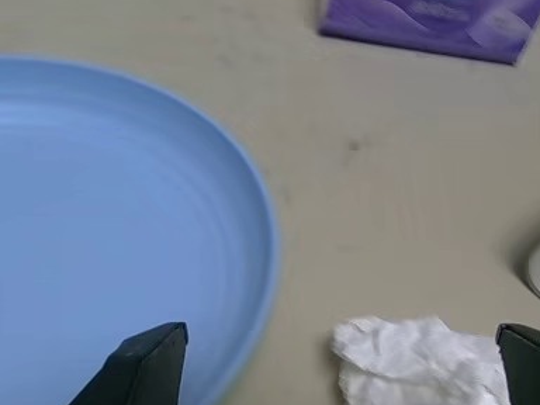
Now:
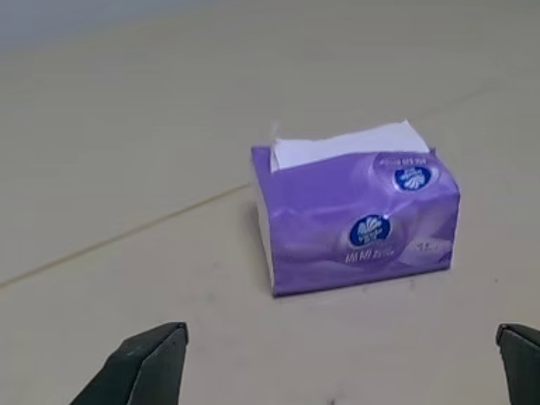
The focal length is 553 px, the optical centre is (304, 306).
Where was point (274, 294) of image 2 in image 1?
[320, 31]
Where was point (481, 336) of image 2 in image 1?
[530, 137]
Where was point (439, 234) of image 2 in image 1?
[522, 12]
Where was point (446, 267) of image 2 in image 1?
[512, 62]
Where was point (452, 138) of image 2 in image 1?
out of view
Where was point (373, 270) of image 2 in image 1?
[436, 35]
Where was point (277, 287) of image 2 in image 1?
[327, 20]
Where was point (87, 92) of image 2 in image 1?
out of view
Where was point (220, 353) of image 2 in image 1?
[244, 69]
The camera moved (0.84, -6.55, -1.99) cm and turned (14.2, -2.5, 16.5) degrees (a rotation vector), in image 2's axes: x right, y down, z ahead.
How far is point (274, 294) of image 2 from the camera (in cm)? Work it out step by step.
In image 1: (320, 31)
Lens distortion: small
Corrected for the turn = (320, 31) rotated by (-14.2, 2.5, -16.5) degrees = (288, 187)
Parallax in y = 187 − 294 = -107 px
Pixels from centre = 187 − 306 = -119 px
Depth = (focal length × move down − pixels from centre × move ahead) ÷ parallax = (553 × (-6.55) − (-119) × (-1.99)) ÷ (-107) = (-3622.15 − 236.81) ÷ (-107) = -3858.96 ÷ (-107) = 36.1 cm
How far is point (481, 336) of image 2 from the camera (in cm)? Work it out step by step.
In image 1: (530, 137)
Lens distortion: small
Corrected for the turn = (530, 137) rotated by (-14.2, 2.5, -16.5) degrees = (508, 218)
Parallax in y = 218 − 336 = -118 px
Pixels from centre = 218 − 306 = -88 px
Depth = (focal length × move down − pixels from centre × move ahead) ÷ parallax = (553 × (-6.55) − (-88) × (-1.99)) ÷ (-118) = (-3622.15 − 175.12) ÷ (-118) = -3797.27 ÷ (-118) = 32.2 cm
